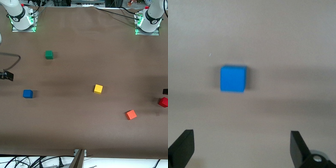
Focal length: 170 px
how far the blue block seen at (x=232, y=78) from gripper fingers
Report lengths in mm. Roughly 180 millimeters
